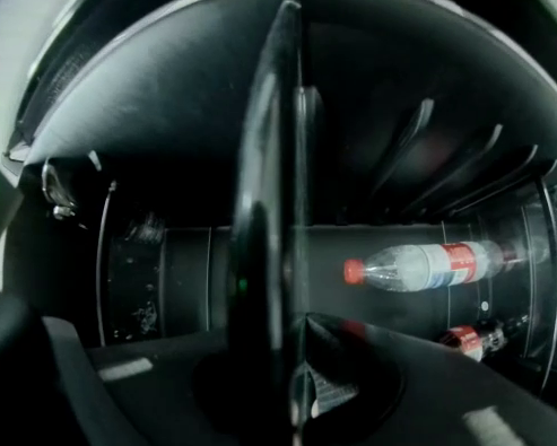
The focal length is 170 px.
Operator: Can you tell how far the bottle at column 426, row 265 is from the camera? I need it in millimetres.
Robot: About 164mm.
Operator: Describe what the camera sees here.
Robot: A dark vertical piece stands close to the camera and splits a wide, distorted view of a mostly black space. On the right, a clear bottle with a label lies on its side, and another partly visible item with a red and white label is below it. The left side has a dark surface with some pale marks.
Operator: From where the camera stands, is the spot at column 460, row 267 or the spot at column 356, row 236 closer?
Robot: The spot at column 460, row 267.
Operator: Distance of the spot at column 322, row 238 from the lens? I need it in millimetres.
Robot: About 313mm.
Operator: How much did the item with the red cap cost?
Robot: I can't tell its price from the photo.
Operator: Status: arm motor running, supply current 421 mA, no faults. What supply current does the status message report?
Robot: 421 mA
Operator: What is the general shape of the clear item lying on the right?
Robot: It is long and rounded, narrowing toward one end.
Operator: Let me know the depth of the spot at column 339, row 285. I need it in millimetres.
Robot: About 290mm.
